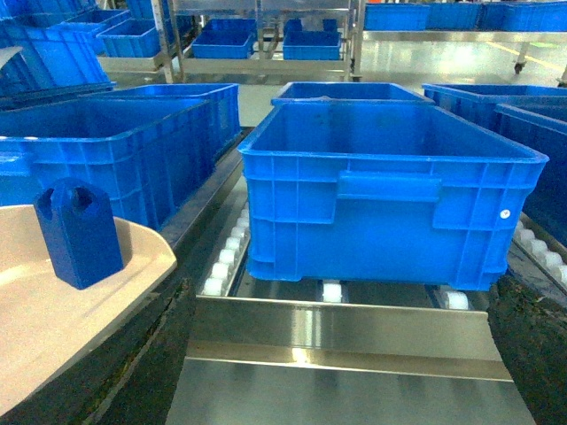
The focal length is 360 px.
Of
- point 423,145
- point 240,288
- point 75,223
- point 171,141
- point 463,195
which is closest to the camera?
point 75,223

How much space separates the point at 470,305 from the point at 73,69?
3.991ft

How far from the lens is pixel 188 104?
2.616 feet

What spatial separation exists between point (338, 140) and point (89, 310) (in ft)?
2.012

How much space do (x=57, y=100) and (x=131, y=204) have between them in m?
0.701

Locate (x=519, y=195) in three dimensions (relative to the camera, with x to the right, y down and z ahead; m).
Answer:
(0.245, -0.029, 0.375)

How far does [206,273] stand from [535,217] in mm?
564

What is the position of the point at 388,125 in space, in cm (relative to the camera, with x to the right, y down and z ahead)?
(21.2, -20.8, 75.7)

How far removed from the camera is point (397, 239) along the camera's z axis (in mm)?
402

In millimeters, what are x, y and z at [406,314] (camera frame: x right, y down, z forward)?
(124, 99, 377)

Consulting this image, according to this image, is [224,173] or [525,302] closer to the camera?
[525,302]

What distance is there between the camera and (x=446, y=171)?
0.362 metres

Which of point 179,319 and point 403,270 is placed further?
point 403,270

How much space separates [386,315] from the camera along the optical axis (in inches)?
14.89

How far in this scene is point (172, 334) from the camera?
0.085 m

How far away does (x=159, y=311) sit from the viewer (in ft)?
0.275

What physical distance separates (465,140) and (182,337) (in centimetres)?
57.2

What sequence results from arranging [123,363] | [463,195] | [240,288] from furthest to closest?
[240,288] > [463,195] > [123,363]

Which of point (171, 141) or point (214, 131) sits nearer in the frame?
point (171, 141)

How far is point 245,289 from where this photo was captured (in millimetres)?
478

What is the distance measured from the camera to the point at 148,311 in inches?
3.30

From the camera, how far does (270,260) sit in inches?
16.71

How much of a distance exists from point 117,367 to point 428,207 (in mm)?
366
